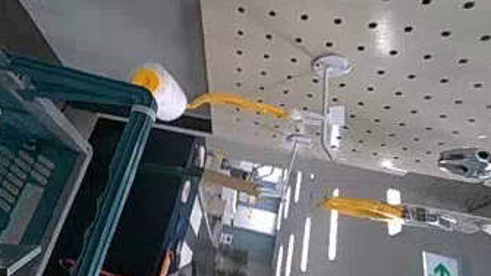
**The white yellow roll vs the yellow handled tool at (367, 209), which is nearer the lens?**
the white yellow roll

